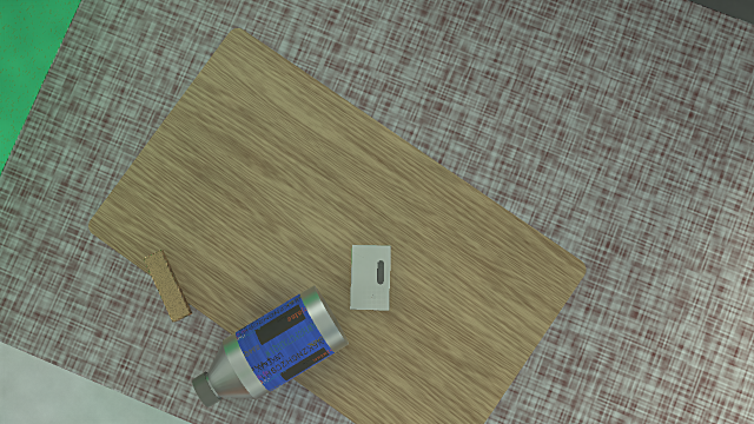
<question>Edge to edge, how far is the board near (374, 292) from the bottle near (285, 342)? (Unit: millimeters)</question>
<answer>17 millimeters.</answer>
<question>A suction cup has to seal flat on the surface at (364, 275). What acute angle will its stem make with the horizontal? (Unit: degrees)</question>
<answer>90 deg.</answer>
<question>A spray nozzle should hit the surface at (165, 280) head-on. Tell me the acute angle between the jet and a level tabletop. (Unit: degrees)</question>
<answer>89 deg.</answer>
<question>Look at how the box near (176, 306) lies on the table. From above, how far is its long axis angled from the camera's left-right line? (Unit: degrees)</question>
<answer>64 deg.</answer>
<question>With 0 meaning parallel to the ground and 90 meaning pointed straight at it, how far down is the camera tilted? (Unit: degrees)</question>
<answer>83 deg.</answer>
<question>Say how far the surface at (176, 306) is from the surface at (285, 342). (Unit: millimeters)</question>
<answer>128 millimeters.</answer>
